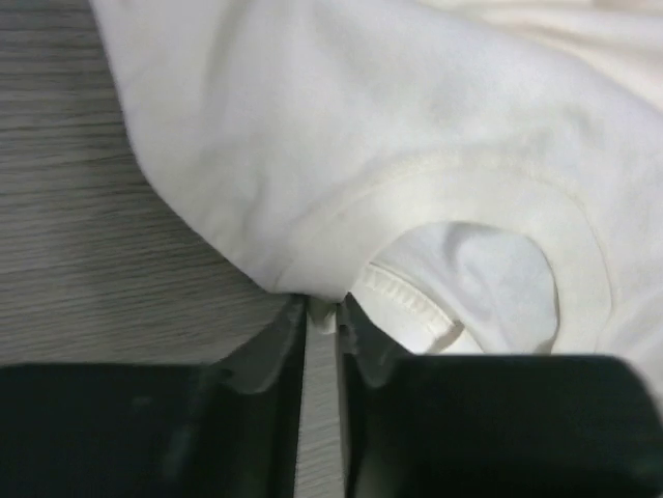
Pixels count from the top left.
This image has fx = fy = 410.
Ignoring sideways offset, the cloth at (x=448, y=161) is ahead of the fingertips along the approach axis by 4 centimeters.
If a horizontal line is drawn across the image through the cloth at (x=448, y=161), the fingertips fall below it.
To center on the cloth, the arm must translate right.
